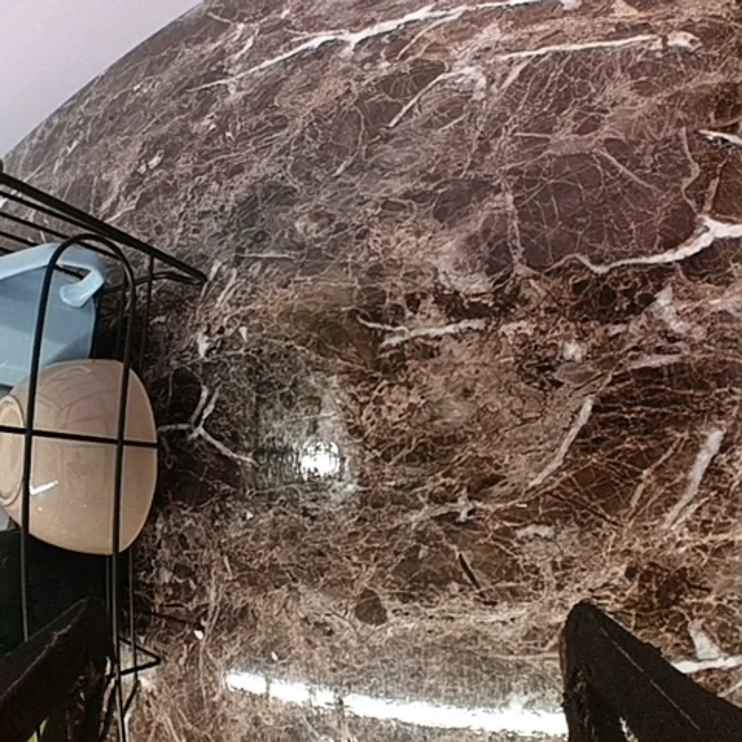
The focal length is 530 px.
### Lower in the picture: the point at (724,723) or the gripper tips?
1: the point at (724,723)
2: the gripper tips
1: the point at (724,723)

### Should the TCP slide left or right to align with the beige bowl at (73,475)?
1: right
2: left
2: left

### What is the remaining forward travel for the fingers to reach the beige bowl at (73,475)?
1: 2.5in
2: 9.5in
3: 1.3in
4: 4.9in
4: 4.9in

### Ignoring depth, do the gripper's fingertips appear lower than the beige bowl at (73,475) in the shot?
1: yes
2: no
1: yes

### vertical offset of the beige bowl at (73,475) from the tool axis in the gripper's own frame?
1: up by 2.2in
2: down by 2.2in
2: down by 2.2in

